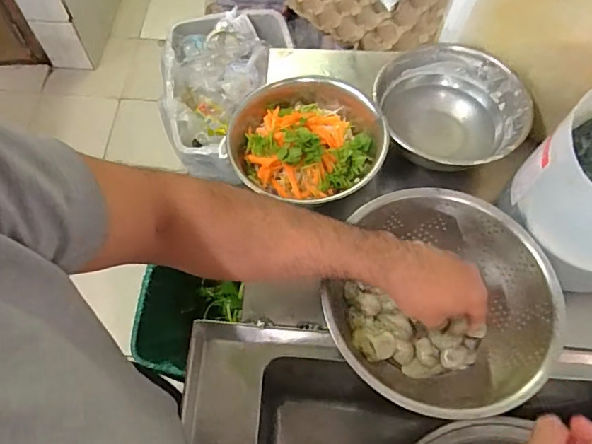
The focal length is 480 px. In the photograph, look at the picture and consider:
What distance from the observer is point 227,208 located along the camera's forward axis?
14.15 inches

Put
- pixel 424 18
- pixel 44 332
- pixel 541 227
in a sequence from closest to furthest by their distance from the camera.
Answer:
1. pixel 44 332
2. pixel 541 227
3. pixel 424 18

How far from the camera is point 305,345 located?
1.636 ft

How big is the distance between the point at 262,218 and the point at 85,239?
5.53 inches

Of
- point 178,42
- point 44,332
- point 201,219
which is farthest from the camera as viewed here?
point 178,42

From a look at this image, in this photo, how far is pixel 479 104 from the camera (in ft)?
1.884

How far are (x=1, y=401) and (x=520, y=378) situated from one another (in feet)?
1.321

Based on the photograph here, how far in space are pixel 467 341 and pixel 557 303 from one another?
0.318ft

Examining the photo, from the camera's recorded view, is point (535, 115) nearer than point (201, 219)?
No

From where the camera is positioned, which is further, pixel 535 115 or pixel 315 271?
pixel 535 115

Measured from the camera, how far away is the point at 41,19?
1468mm

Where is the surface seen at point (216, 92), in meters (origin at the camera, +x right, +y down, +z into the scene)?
(-0.172, -0.276, 1.008)

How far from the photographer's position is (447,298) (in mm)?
420

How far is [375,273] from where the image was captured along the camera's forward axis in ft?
1.297

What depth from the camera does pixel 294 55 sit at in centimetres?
66.3

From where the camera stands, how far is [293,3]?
843 mm

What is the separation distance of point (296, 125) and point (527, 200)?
0.245 metres

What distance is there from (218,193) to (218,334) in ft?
0.641

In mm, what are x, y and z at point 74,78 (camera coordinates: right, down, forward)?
(-803, -520, 1667)

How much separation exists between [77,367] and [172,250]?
12.0 centimetres

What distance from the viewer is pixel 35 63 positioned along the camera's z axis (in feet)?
5.295

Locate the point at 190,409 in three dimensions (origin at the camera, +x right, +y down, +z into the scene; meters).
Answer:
(-0.105, 0.186, 0.465)

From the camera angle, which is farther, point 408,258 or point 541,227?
point 541,227
